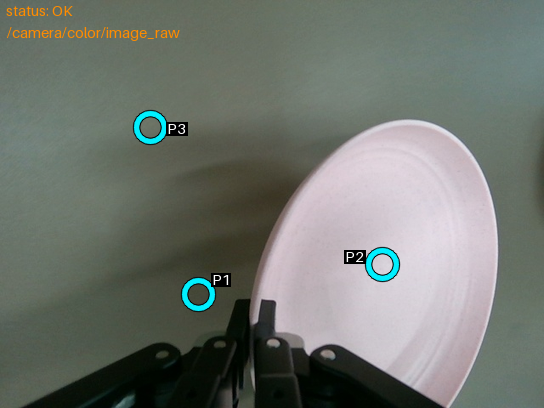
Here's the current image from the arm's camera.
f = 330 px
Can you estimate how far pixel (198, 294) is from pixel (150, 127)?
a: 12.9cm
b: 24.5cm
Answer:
a
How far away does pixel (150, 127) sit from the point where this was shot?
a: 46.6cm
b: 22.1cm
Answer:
b
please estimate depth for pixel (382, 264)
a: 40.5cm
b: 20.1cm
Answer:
b
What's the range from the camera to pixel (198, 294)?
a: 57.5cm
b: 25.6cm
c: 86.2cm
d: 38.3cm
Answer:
b
